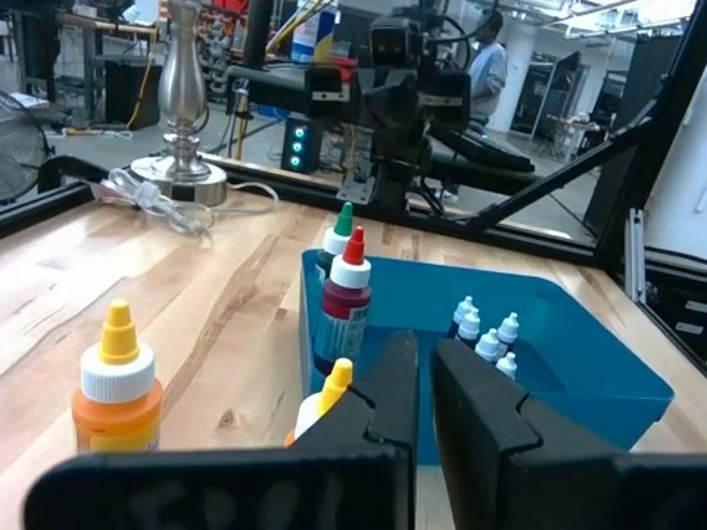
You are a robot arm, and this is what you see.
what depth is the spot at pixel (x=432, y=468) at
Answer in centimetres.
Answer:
34.7 cm.
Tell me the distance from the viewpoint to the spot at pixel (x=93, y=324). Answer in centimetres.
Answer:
44.6 cm from the camera.
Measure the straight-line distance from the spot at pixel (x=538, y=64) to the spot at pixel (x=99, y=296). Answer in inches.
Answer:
About 171.2 in.
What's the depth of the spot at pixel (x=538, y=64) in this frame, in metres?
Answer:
4.008 m, roughly.
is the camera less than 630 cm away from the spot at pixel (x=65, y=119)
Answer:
Yes
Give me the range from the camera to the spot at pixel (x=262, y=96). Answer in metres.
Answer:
Roughly 1.253 m.
